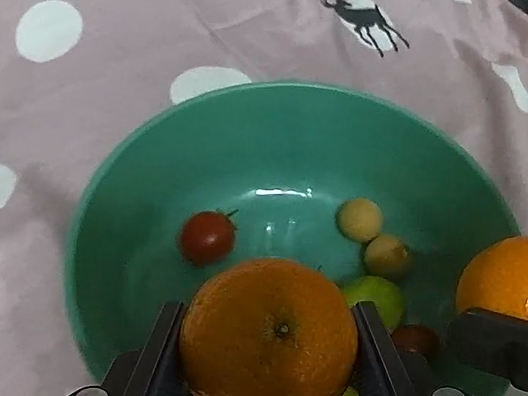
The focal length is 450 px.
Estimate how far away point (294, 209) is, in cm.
28.4
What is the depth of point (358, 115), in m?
0.256
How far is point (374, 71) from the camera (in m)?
0.412
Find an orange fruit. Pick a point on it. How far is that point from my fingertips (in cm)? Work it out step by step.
Where the fingertips would meet: at (270, 313), depth ~ 13.1 cm
Orange fruit: at (269, 331), depth ~ 9.2 cm
Ahead = object depth - fingertip depth = 9.2 - 13.1 = -3.9 cm
Right of the fingertips ~ 0.0 cm
Down from the fingertips ~ -0.6 cm
Straight-line distance = sqrt(ahead**2 + right**2 + down**2) = sqrt((-3.9)**2 + 0.0**2 + (-0.6)**2) = 3.9 cm
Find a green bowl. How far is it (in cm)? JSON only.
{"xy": [273, 154], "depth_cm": 27.5}
